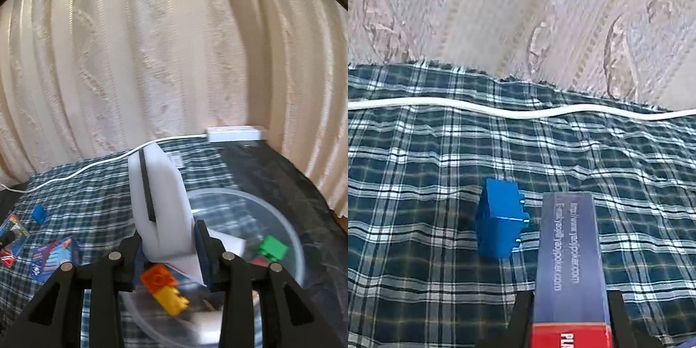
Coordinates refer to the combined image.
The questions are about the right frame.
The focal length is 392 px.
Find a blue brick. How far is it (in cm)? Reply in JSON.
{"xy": [500, 227], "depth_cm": 20.3}
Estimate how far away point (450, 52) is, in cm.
36.4
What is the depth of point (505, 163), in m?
0.284
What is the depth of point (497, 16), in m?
0.339
